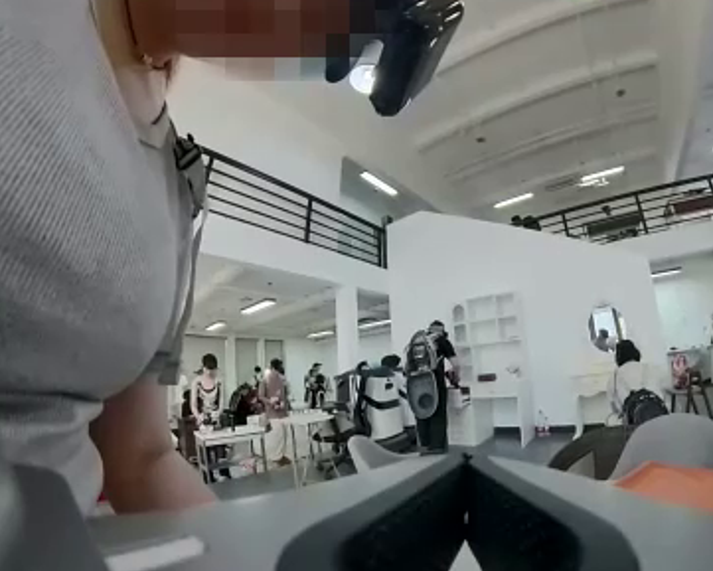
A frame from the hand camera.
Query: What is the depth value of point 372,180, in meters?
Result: The camera is 7.21m from point 372,180.
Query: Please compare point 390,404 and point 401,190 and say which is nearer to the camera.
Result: Point 390,404, by the look of it.
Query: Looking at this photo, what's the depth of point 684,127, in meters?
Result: The camera is 2.88m from point 684,127.
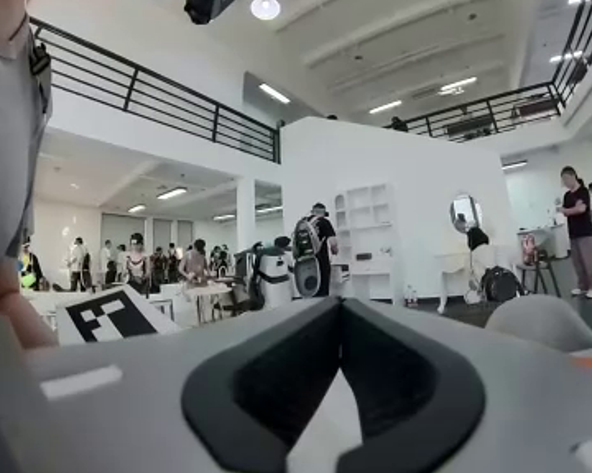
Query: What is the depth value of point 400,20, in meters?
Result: The camera is 3.91m from point 400,20.
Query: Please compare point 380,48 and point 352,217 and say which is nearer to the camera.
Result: Point 352,217, by the look of it.
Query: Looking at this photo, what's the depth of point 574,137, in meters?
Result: The camera is 2.51m from point 574,137.
